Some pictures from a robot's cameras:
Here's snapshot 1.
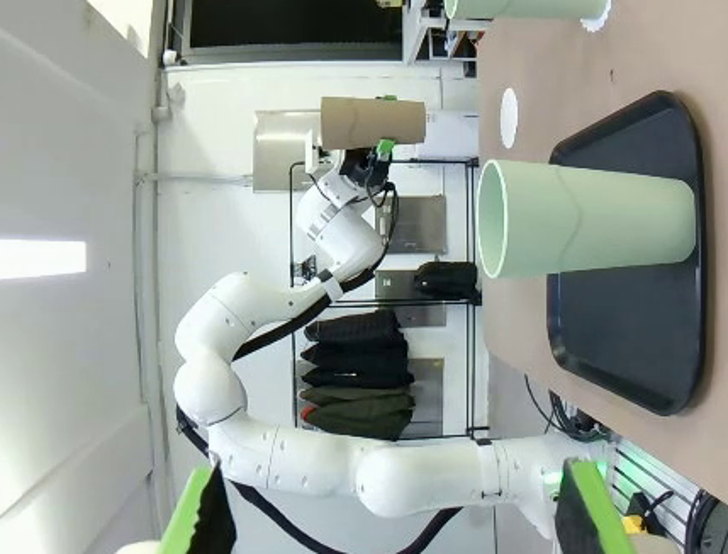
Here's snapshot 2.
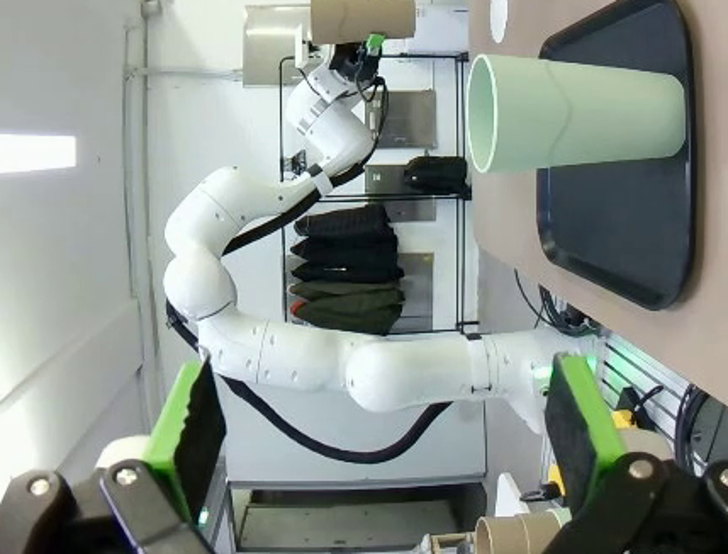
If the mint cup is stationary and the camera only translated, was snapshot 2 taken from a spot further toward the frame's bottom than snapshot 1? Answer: yes
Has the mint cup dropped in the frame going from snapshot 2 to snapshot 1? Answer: yes
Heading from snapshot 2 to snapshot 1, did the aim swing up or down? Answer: up
